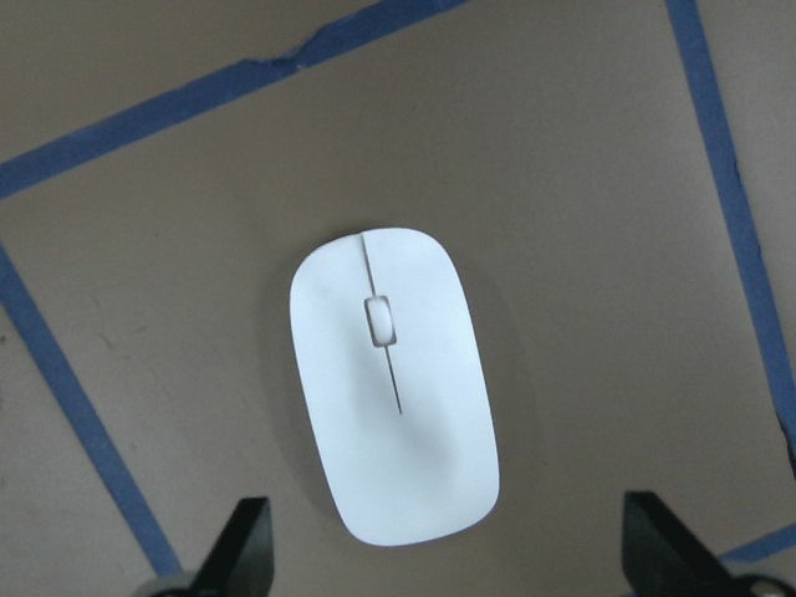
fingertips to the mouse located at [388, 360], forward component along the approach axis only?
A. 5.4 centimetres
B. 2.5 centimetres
B.
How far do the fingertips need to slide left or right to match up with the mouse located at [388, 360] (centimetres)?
left 1.6 centimetres
